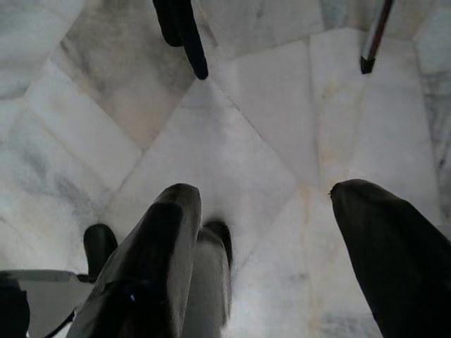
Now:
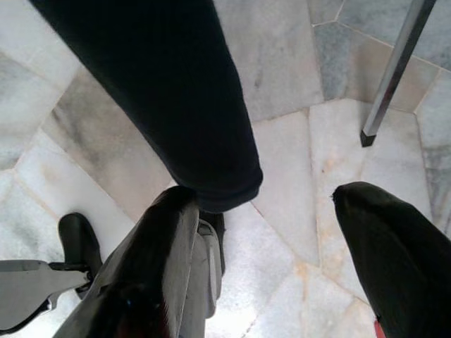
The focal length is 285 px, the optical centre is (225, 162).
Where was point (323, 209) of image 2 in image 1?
[324, 134]
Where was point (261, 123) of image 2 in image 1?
[263, 51]
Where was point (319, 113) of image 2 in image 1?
[320, 42]
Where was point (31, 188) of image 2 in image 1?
[39, 116]
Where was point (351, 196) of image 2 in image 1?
on the gripper
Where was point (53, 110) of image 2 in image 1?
[62, 42]
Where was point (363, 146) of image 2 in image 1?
[363, 72]
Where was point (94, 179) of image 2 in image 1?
[101, 107]
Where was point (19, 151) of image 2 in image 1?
[28, 80]
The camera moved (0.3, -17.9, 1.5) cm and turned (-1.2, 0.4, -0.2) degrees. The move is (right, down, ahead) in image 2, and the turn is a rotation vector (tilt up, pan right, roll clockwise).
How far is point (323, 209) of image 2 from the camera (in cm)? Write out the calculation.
Match in image 1: (324, 134)
Lens distortion: small
With the camera's turn undone = (324, 134) rotated by (1.2, -0.4, 0.2) degrees = (322, 128)
Disparity in y = 128 - 209 = -81 px
Pixels from centre = 128 - 162 = -34 px
Depth = (focal length * move down - pixels from centre * move ahead) / disparity = (285 * (-17.9) - (-34) * 1.5) / (-81) = (-5101.5 - (-51)) / (-81) = -5050.5 / (-81) = 62.4 cm
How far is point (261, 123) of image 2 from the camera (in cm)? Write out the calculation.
Match in image 1: (263, 51)
Lens distortion: small
With the camera's turn undone = (263, 51) rotated by (1.2, -0.4, 0.2) degrees = (262, 44)
Disparity in y = 44 - 123 = -79 px
Pixels from centre = 44 - 162 = -118 px
Depth = (focal length * move down - pixels from centre * move ahead) / disparity = (285 * (-17.9) - (-118) * 1.5) / (-79) = (-5101.5 - (-177)) / (-79) = -4924.5 / (-79) = 62.3 cm
